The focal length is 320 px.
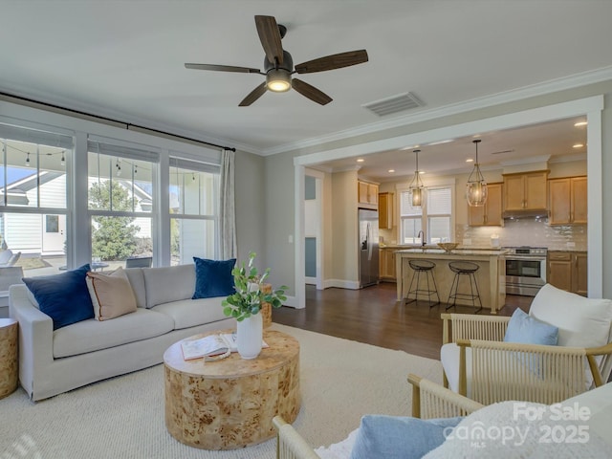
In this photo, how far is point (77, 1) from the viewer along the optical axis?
2.12 m

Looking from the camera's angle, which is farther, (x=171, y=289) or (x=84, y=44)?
(x=171, y=289)

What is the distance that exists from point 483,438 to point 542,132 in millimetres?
5632

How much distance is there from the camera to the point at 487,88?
11.4ft

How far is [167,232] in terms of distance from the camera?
15.2 feet

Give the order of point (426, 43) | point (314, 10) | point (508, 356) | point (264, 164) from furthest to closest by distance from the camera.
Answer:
point (264, 164), point (426, 43), point (314, 10), point (508, 356)

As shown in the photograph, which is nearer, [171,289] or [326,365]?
[326,365]

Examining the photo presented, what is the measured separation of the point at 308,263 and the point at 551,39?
6203 millimetres

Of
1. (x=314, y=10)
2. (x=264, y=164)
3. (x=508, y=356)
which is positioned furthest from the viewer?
(x=264, y=164)

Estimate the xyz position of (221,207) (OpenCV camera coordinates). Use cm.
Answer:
(-135, -34, 518)

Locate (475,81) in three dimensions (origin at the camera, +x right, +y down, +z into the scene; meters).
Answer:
(1.73, -1.51, 3.31)

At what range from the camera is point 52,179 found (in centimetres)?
368

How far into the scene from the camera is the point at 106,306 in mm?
2943

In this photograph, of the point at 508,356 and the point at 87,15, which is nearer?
the point at 508,356

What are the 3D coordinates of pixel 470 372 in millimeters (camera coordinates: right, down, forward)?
(944, 818, 1858)

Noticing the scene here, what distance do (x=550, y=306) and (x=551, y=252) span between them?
5272mm

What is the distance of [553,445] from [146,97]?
4.21 meters

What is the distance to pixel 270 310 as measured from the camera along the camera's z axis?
13.9ft

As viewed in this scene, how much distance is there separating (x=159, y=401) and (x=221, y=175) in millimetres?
3539

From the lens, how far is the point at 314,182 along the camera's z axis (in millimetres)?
7875

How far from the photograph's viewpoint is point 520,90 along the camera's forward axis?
3.48 m

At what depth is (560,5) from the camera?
7.20 feet

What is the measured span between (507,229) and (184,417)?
24.3 feet
